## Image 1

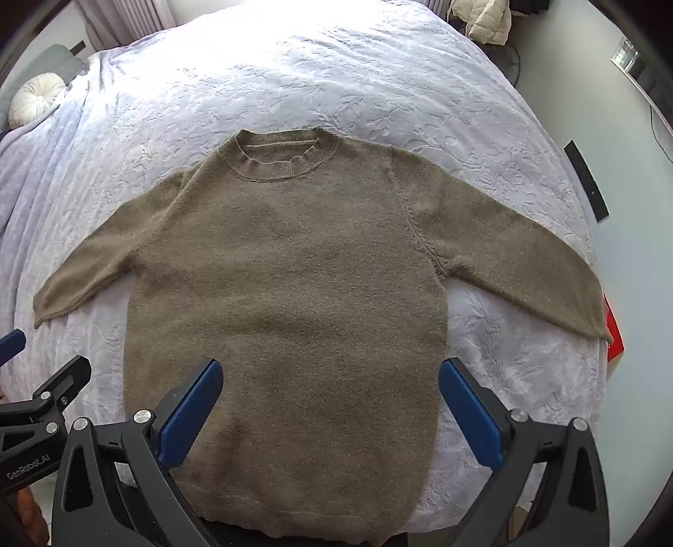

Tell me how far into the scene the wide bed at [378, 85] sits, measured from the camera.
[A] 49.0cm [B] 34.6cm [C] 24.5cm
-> B
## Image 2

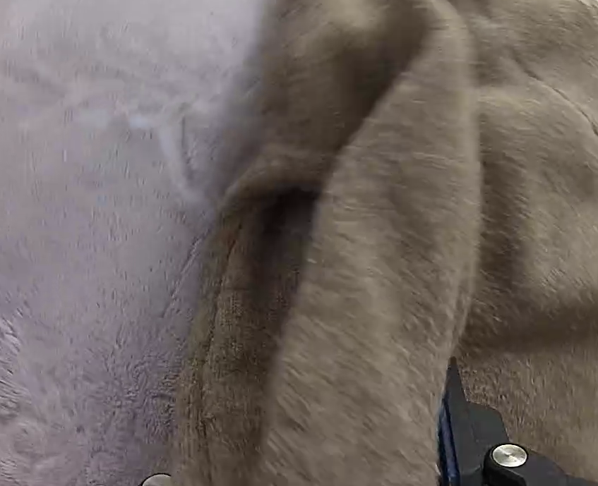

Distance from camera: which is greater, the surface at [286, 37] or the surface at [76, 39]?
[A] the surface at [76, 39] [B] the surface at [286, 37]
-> B
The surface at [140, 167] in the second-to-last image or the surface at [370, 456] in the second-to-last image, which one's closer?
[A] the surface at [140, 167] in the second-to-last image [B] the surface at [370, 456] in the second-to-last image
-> B
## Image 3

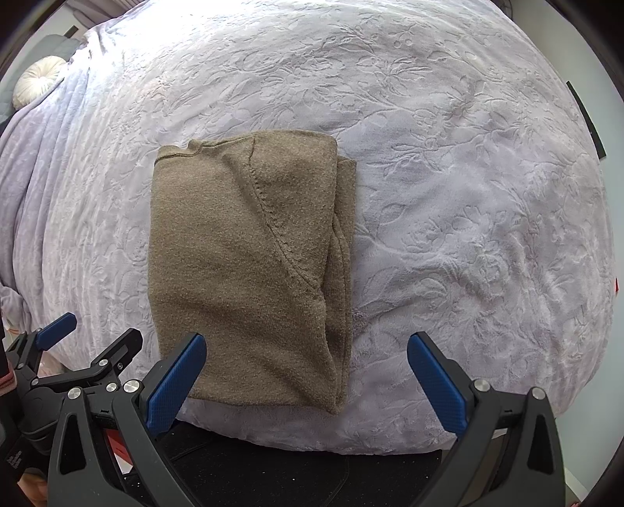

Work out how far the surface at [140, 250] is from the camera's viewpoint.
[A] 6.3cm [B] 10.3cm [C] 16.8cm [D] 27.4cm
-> D
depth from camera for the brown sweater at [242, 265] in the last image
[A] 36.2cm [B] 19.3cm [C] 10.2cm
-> B
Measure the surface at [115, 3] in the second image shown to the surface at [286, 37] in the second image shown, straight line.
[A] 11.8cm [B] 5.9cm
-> B
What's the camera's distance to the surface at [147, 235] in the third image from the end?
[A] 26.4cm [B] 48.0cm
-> A
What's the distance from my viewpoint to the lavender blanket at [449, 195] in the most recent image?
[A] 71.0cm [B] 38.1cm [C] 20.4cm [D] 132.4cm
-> C
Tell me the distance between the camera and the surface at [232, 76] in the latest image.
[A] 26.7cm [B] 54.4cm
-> A
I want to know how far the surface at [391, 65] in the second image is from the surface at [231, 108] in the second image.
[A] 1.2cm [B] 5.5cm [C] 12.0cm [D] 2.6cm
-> B
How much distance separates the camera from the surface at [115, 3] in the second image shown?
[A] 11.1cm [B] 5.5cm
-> A
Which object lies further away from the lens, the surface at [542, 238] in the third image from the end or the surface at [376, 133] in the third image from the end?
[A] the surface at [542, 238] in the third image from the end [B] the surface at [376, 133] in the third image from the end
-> B
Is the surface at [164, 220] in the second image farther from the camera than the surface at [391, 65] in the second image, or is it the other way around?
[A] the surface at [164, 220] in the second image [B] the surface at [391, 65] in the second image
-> B
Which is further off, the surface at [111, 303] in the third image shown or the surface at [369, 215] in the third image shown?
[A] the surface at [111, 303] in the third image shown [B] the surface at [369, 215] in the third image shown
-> A
